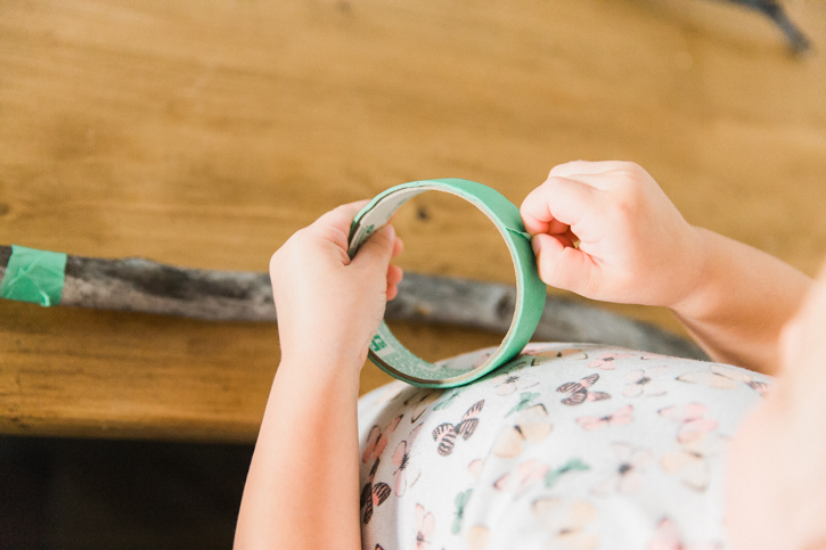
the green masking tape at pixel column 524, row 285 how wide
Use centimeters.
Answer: 10.2
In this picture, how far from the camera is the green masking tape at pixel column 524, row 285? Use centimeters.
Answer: 32.1
